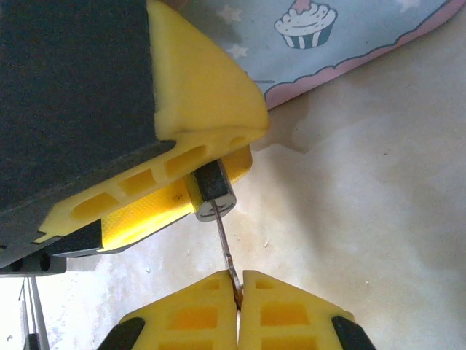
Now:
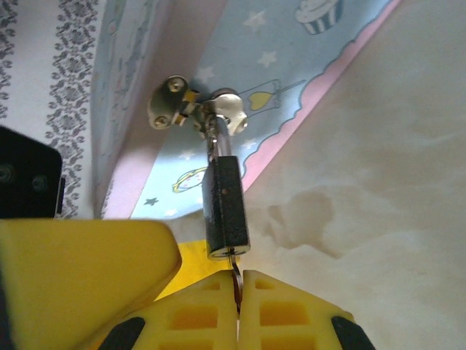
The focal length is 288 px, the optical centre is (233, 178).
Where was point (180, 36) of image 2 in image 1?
out of view
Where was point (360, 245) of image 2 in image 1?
[329, 136]
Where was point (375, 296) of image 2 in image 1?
[334, 183]
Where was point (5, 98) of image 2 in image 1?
out of view
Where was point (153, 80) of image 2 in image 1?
out of view
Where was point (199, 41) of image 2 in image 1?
out of view
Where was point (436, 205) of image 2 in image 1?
[411, 87]
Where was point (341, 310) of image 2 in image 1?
on the gripper
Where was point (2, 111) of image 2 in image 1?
out of view
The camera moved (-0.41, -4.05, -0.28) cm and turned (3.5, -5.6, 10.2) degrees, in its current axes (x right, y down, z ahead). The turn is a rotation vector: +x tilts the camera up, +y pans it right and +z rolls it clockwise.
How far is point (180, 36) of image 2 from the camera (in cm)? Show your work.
Match in image 1: out of view, so can't triangulate
Depth by eye ≈ 8.0 cm
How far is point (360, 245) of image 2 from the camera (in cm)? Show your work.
Match in image 1: (329, 136)
Lens distortion: small
With the camera's turn undone = (329, 136) rotated by (-3.5, 5.6, -10.2) degrees = (352, 133)
Parallax in y = 133 − 245 = -112 px
Pixels from centre = 133 − 178 = -45 px
Depth = (focal length × move down − pixels from centre × move ahead) ÷ parallax = (288 × (-4.05) − (-45) × (-0.28)) ÷ (-112) = (-1166.4 − 12.6) ÷ (-112) = -1179 ÷ (-112) = 10.5 cm
